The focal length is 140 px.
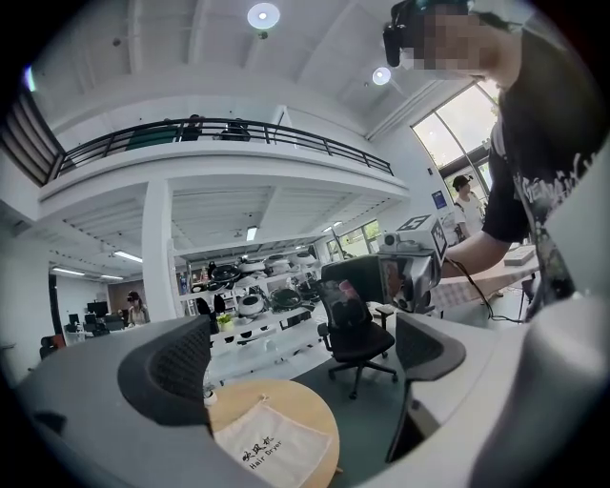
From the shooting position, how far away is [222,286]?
1.206 metres

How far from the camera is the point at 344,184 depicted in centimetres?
224.1

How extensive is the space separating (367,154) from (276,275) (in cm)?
368.4

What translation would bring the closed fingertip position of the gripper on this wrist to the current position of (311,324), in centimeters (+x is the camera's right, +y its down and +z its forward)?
(4.6, 110.6, 186.1)

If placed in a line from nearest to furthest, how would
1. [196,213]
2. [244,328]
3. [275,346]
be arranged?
[244,328], [275,346], [196,213]

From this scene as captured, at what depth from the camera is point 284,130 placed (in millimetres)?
2165

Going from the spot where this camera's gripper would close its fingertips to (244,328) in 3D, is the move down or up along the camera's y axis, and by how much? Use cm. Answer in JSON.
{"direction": "down", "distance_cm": 76.0}

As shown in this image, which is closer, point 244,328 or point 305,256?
point 244,328

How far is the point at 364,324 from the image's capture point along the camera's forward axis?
131.1 cm

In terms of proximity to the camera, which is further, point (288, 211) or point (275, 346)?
point (288, 211)

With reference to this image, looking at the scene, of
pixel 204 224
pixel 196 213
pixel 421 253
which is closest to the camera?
pixel 421 253

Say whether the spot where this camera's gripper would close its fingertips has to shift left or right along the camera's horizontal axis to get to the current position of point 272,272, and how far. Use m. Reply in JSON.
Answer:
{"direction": "left", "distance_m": 0.412}

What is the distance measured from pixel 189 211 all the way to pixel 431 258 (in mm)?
3028

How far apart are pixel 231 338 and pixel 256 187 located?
7.358 feet

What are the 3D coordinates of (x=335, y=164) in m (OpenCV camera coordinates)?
(0.440, -1.311, 2.109)

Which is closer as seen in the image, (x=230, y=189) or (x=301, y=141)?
(x=230, y=189)

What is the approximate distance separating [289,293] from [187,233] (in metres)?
2.872

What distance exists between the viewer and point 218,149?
1291 mm

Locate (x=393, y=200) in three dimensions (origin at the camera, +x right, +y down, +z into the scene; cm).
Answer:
(260.7, -138.8, 391.5)

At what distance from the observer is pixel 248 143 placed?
1.475 m

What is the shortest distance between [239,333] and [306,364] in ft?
3.325

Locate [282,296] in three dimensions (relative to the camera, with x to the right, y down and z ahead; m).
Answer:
(-0.302, 0.617, 1.677)

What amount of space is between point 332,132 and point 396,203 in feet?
8.933

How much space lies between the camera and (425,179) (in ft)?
9.834

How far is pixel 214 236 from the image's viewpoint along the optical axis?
134.07 inches

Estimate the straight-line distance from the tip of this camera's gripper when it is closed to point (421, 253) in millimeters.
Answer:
162

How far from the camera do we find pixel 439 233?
0.180 metres
